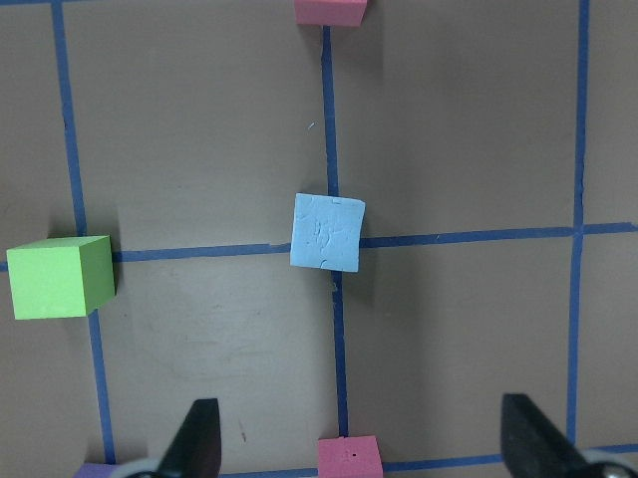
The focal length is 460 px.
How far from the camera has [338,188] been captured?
1.460 feet

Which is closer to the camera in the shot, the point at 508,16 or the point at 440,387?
the point at 508,16

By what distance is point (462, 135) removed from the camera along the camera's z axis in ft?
1.448

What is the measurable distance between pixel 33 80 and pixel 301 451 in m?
0.445

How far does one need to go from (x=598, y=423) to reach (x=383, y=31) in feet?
1.506

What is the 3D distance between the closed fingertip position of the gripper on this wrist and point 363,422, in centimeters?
34.7

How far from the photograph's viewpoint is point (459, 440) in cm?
48.6

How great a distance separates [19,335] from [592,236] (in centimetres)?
57.7

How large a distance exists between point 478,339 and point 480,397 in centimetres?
6.4

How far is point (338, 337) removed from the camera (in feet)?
1.530

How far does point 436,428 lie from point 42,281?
1.317 feet

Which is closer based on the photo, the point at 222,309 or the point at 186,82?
the point at 186,82

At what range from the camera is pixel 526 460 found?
5.00 inches

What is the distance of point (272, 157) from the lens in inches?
17.28

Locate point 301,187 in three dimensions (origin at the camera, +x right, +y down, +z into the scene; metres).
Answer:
(-0.019, -0.051, 0.444)

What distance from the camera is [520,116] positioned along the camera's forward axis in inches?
17.34

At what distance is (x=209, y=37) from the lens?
0.422 metres

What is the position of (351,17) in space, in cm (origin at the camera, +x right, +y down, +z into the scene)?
(2.6, -19.4, 40.1)

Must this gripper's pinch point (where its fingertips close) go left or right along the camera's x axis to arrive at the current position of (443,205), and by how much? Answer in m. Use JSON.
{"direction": "right", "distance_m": 0.106}

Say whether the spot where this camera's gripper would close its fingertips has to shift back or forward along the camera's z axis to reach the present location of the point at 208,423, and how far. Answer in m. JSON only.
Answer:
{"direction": "back", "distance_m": 0.028}

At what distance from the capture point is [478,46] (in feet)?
1.411

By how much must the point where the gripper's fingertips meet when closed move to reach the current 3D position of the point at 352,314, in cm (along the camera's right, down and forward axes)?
(1.8, 1.6, 30.3)

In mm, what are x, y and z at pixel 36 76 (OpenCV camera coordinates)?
(-261, -151, 422)

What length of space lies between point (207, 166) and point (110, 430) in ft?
0.947
